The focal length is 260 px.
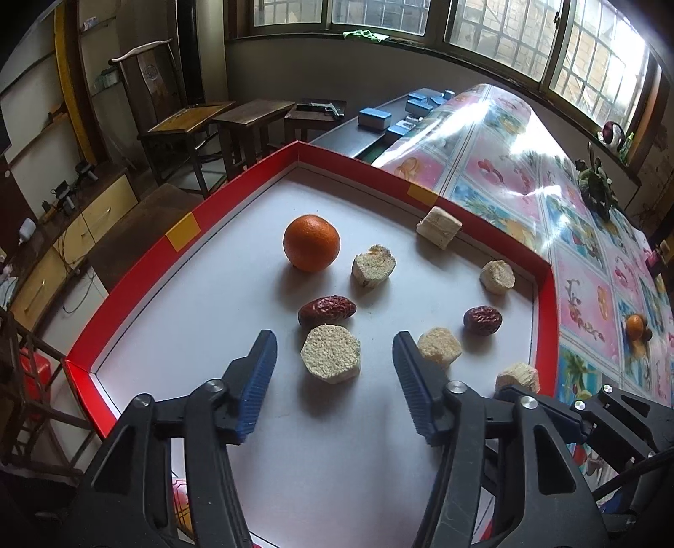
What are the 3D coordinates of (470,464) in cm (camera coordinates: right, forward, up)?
(3.4, 4.5, -4.7)

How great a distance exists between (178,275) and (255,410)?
11.8 centimetres

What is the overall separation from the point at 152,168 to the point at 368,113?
1.41 metres

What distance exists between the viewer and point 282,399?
0.12 metres

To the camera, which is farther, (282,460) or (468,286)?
(468,286)

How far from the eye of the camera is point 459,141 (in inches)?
11.07

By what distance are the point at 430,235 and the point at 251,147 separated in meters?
1.17

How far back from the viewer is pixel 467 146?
28.1cm

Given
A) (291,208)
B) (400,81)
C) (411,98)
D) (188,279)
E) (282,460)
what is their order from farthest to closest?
(400,81)
(411,98)
(291,208)
(188,279)
(282,460)

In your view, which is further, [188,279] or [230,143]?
[230,143]

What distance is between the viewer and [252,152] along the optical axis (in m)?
1.11

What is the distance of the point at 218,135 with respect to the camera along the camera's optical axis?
43.86 inches

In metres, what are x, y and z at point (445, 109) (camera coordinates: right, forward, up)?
(0.178, 0.325, 0.266)

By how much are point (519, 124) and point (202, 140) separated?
4.432 feet

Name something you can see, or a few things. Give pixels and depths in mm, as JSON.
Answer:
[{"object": "hexagonal beige chunk", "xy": [331, 354], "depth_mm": 118}, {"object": "red-rimmed white tray", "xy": [135, 270], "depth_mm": 126}]

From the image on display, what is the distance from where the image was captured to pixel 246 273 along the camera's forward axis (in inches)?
6.40

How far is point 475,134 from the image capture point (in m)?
0.29

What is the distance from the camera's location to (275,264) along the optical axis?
16.8 cm
